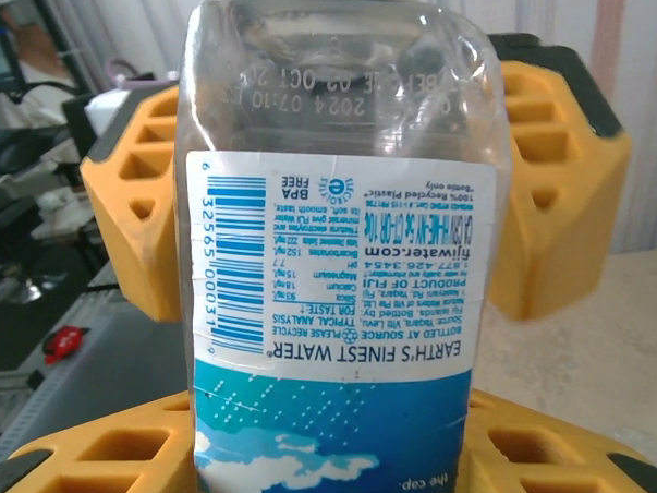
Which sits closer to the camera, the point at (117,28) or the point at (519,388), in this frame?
The point at (519,388).
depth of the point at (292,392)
5.4 cm.
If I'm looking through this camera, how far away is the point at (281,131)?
5.4 cm.
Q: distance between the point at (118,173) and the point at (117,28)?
69.9 cm.
